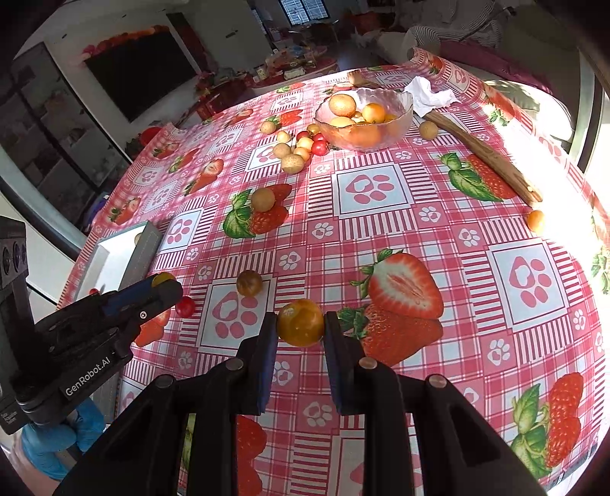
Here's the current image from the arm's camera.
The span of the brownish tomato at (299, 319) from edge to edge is 0.023 metres.
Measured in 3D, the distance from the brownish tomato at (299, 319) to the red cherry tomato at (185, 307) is 0.141 metres.
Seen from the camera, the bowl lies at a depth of 0.217 metres.
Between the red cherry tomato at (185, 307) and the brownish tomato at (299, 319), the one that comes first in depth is the brownish tomato.
